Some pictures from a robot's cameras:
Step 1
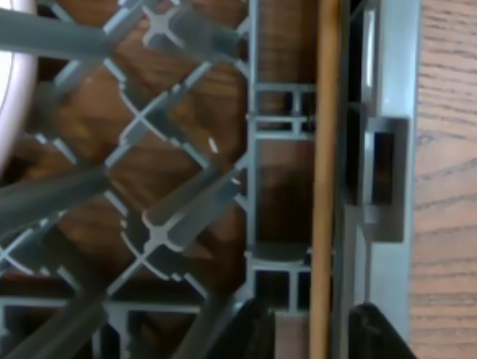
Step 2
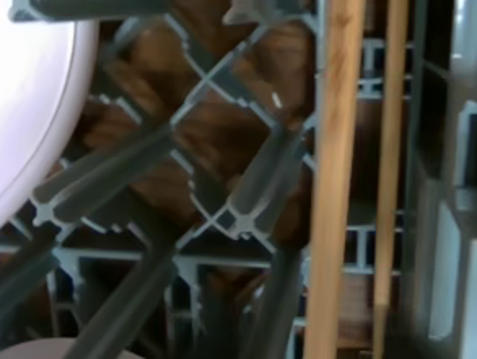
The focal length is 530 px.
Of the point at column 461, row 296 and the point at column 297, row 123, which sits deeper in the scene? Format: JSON {"estimate": "point at column 297, row 123"}
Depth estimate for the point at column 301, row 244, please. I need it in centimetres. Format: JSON {"estimate_cm": 22.5}
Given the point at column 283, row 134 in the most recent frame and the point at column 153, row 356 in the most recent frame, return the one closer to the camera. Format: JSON {"estimate": "point at column 283, row 134 in the most recent frame"}
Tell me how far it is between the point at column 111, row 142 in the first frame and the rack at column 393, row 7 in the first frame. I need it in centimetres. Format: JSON {"estimate_cm": 15.1}
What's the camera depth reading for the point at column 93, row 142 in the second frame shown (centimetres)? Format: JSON {"estimate_cm": 23.3}
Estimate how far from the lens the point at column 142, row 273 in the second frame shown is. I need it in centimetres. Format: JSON {"estimate_cm": 21.1}
